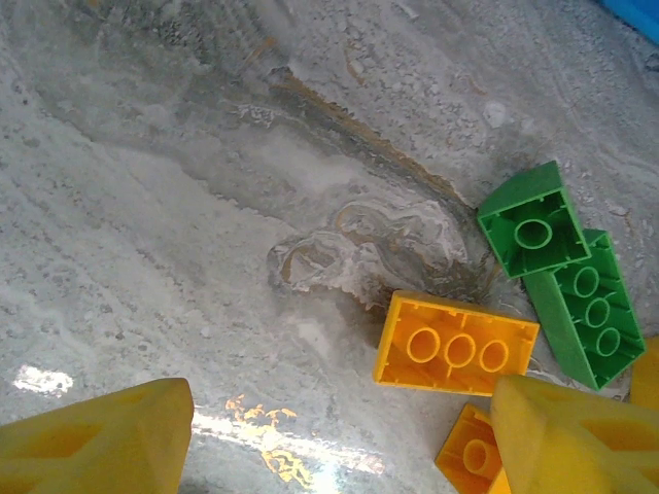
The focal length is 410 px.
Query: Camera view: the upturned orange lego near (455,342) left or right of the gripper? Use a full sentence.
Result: Horizontally, the upturned orange lego near (455,342) is offset from the gripper to the right.
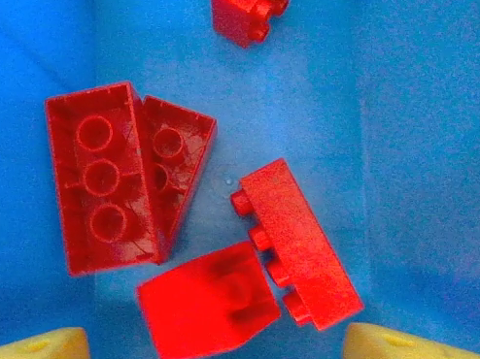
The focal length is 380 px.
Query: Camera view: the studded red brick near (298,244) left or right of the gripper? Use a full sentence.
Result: Horizontally, the studded red brick near (298,244) is offset from the gripper to the right.
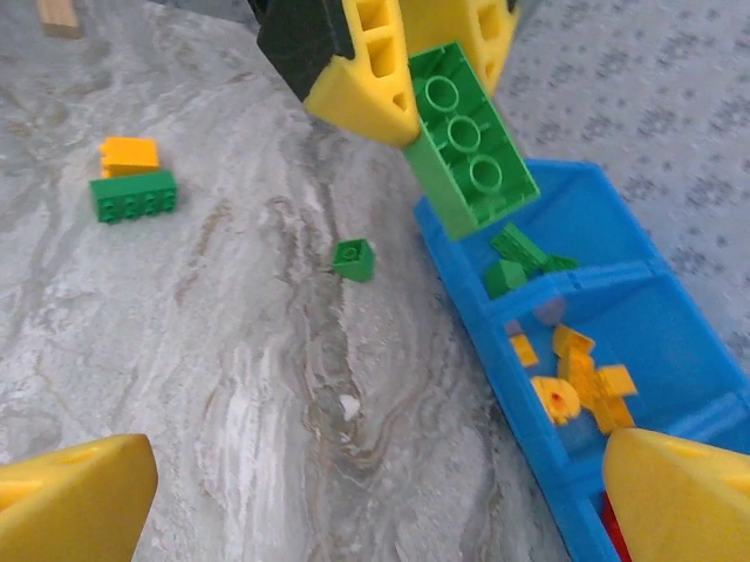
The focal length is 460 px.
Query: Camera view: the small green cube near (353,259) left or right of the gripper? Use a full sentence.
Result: Horizontally, the small green cube near (353,259) is offset from the gripper to the left.
